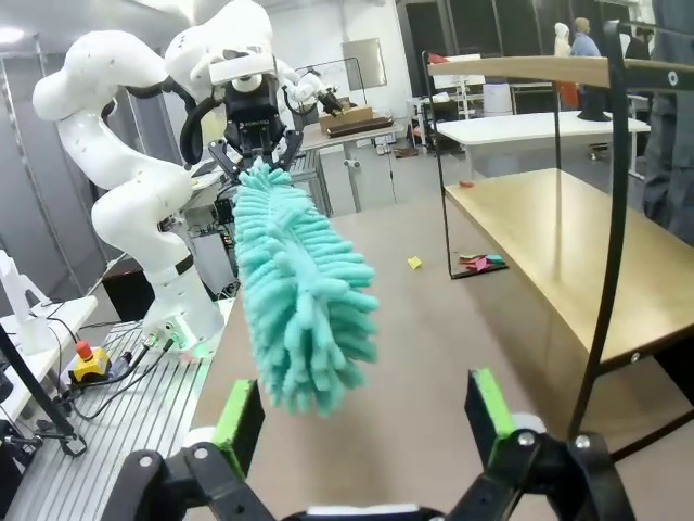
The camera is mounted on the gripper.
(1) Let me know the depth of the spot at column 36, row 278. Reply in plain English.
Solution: Close to 287 centimetres.
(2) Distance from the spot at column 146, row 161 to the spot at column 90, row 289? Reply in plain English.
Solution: ~386 centimetres
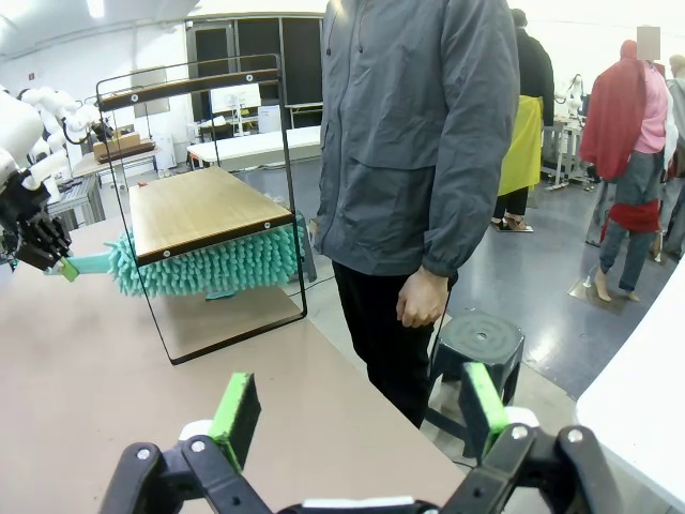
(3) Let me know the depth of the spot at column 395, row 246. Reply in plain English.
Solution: Close to 67 centimetres.
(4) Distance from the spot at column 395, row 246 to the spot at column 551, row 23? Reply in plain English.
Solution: ~633 centimetres
